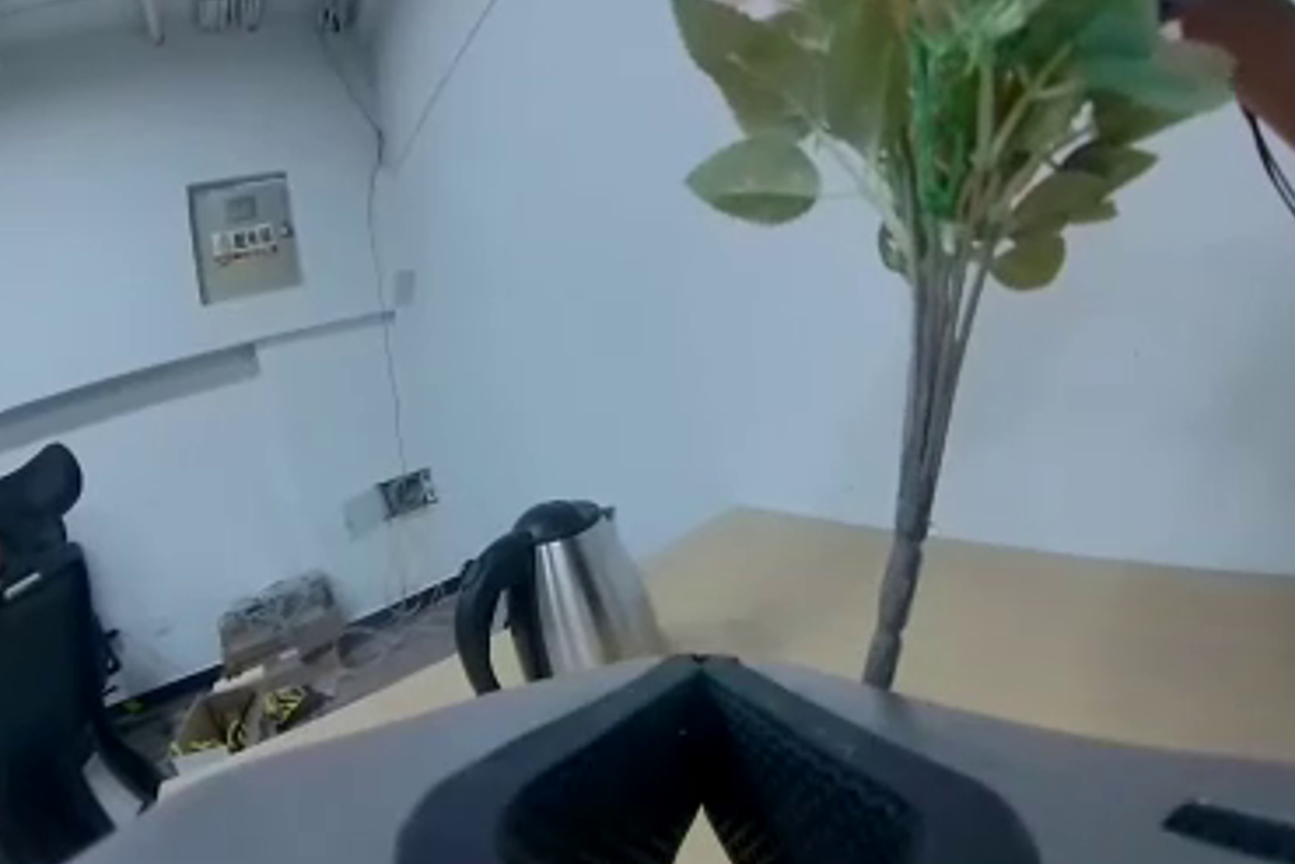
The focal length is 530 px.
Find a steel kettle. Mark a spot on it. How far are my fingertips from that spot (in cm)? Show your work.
Where the fingertips would meet: at (721, 655), depth ≈ 11.0 cm
Steel kettle: at (579, 596), depth ≈ 47.3 cm
Ahead = object depth - fingertip depth = 47.3 - 11.0 = 36.3 cm
Right of the fingertips ≈ -10.7 cm
Down from the fingertips ≈ 11.8 cm
Distance = √(ahead² + right² + down²) = √(36.3² + (-10.7)² + 11.8²) = 39.6 cm
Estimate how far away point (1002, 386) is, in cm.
58.8
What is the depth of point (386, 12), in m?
1.808
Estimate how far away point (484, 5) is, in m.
1.216
